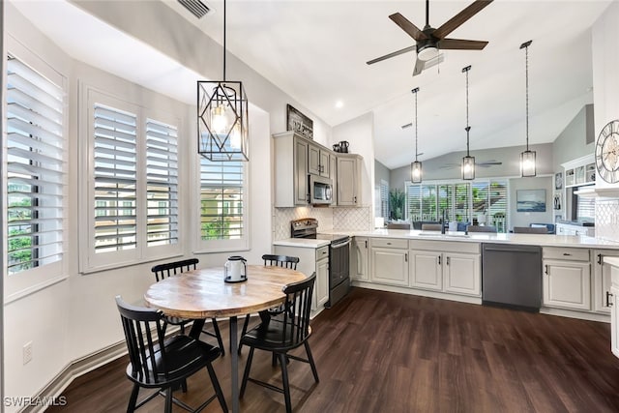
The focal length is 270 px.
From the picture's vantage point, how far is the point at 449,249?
3.83m

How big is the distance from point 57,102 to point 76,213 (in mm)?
856

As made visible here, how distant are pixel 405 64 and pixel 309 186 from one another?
201 cm

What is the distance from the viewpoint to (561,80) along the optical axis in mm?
5094

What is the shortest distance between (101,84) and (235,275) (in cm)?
203

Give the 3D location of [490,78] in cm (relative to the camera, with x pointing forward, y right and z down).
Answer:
(456, 301, -212)

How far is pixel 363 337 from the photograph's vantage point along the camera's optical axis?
2848mm

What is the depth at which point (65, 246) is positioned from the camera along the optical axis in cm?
213

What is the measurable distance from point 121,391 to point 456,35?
465cm

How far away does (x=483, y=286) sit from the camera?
3.66 metres

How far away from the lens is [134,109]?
8.66ft

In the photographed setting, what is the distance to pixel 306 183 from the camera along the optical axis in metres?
3.77

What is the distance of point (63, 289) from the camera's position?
2129mm

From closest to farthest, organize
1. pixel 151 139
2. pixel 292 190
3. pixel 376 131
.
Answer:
1. pixel 151 139
2. pixel 292 190
3. pixel 376 131

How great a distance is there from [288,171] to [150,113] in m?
1.62

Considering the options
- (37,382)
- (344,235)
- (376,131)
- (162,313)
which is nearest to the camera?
(162,313)

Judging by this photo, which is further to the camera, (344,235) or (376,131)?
(376,131)

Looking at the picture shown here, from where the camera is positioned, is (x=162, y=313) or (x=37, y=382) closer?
(x=162, y=313)

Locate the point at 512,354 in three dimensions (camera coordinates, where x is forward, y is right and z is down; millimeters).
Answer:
(2502, 1845, 1348)

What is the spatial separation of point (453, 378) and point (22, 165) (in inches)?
134

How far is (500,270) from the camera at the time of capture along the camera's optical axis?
3547 millimetres

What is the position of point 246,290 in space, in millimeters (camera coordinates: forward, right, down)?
(1924, -444, 589)

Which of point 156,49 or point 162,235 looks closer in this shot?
point 156,49
